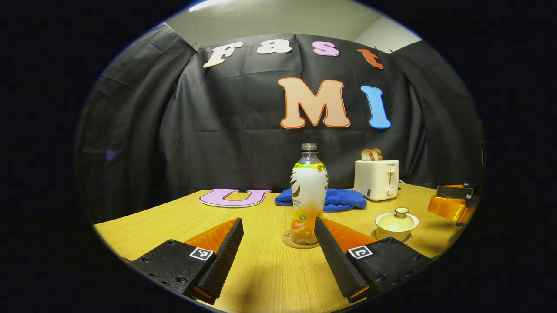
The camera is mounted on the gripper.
Query: What depth does the camera see the round cork coaster seen at x=288, y=240 at?
Result: Approx. 9.9 inches.
Query: How far into the scene is pixel x=253, y=134, counting from the camera?
Result: Approx. 28.1 inches.
Query: When you look at this photo, can you tell me which of the two, pixel x=328, y=118 or pixel x=303, y=248, is positioned farther away from the camera that took it?
Result: Pixel x=328, y=118.
Query: Looking at this photo, is pixel x=350, y=93 farther from the camera than pixel x=283, y=257?
Result: Yes.
Query: i need the depth for pixel x=312, y=188
Result: Approx. 8.9 inches.
Query: Q: distance between pixel x=253, y=134 and the round cork coaster seen at x=288, y=240?
Result: Approx. 23.6 inches.
